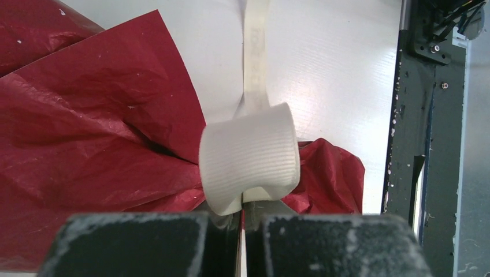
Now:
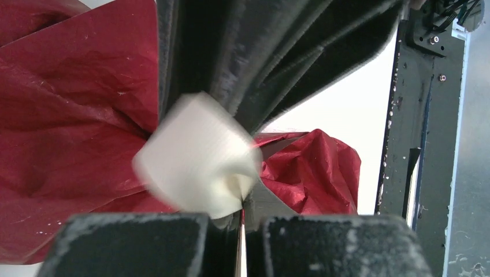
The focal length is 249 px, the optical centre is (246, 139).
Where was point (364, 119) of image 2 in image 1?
[368, 127]
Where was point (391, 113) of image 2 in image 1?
[394, 121]
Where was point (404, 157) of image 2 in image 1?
[409, 165]
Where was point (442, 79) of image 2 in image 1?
[445, 87]
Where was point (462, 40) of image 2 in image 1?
[463, 48]
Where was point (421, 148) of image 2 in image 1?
[425, 155]
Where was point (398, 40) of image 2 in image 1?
[399, 50]
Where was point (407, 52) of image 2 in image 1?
[408, 61]
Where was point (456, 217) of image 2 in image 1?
[464, 225]
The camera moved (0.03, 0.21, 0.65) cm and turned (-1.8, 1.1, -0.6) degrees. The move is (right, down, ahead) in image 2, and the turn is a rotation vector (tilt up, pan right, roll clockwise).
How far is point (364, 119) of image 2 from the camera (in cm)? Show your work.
In image 1: (368, 127)
Lens distortion: small
Corrected for the turn = (368, 127) rotated by (1.8, -1.1, 0.6) degrees = (363, 121)
Disparity in y = 121 - 119 = 2 px, too small to triangulate
Estimated depth ≈ 31.2 cm
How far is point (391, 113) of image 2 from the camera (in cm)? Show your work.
In image 1: (394, 121)
Lens distortion: small
Corrected for the turn = (394, 121) rotated by (1.8, -1.1, 0.6) degrees = (388, 115)
Disparity in x = 388 - 391 = -3 px, too small to triangulate
Estimated depth ≈ 32.4 cm
